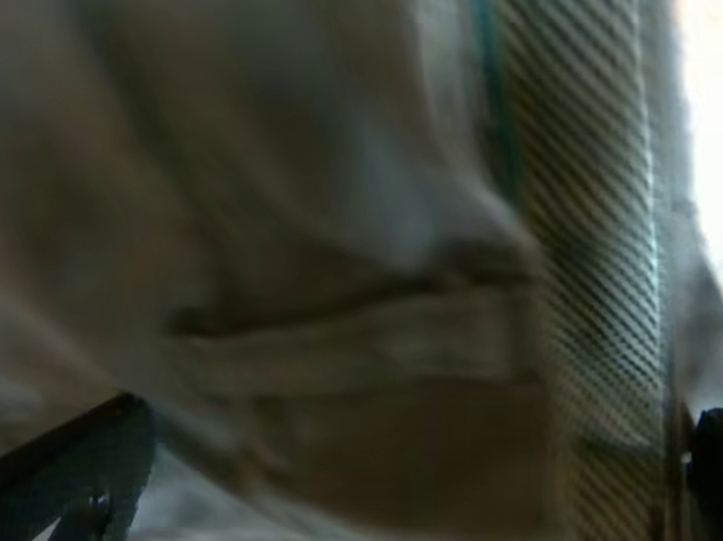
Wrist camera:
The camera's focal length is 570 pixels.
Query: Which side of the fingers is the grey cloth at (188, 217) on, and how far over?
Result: 47 millimeters left
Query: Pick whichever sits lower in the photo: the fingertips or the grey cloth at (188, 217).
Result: the fingertips
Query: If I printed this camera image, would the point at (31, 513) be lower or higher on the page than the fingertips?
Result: lower
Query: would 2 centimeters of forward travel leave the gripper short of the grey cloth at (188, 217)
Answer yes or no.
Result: yes
